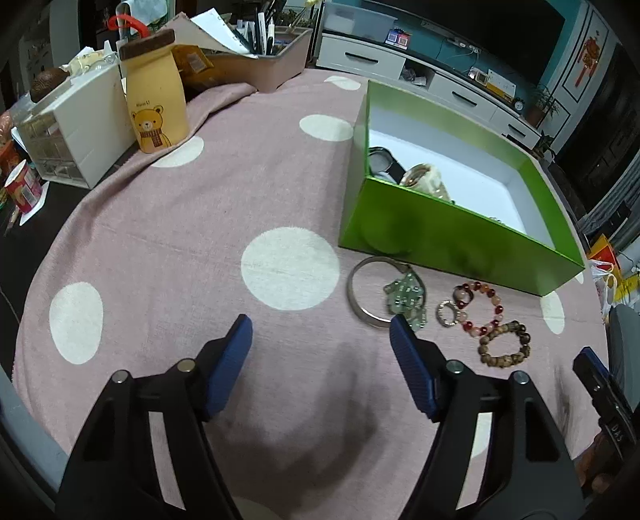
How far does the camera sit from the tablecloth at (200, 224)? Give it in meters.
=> Maybe 0.182m.
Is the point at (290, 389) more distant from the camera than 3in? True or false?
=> true
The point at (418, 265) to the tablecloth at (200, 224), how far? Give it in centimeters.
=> approx 18.3cm
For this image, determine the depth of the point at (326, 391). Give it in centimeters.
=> Looks like 13.6cm.
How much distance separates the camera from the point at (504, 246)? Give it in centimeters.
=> Approximately 15.2cm.
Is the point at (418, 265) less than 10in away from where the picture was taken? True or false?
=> true
